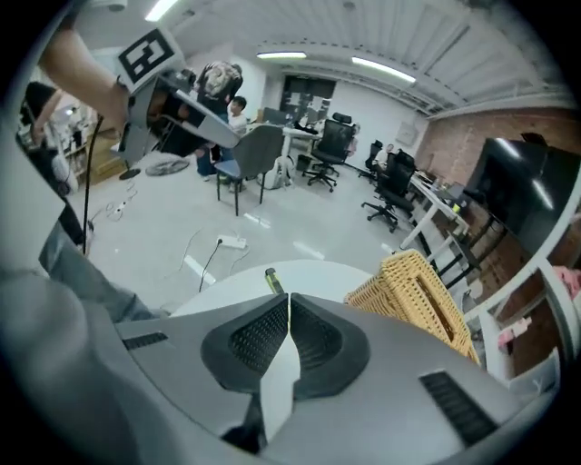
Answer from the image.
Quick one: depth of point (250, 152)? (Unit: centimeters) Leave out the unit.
87
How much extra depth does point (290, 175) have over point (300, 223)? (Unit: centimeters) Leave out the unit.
49
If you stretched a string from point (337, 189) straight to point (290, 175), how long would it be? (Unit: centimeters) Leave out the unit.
101
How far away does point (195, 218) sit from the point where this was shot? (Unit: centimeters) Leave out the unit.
116
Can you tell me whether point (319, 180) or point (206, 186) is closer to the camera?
point (206, 186)
